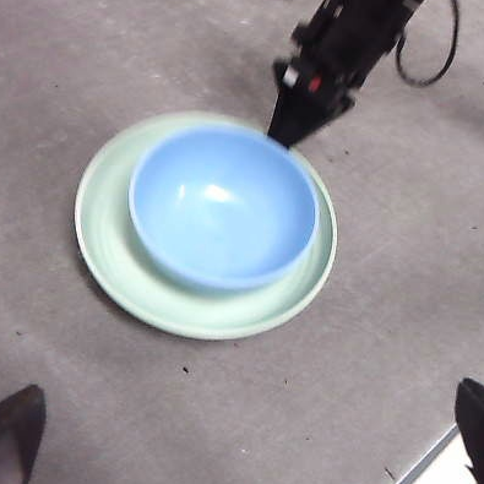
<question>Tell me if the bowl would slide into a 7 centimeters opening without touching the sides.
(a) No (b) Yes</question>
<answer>a</answer>
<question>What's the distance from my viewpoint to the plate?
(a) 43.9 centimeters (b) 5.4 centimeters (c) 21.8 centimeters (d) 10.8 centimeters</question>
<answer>a</answer>
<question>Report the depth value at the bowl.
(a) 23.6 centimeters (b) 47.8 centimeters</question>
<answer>b</answer>
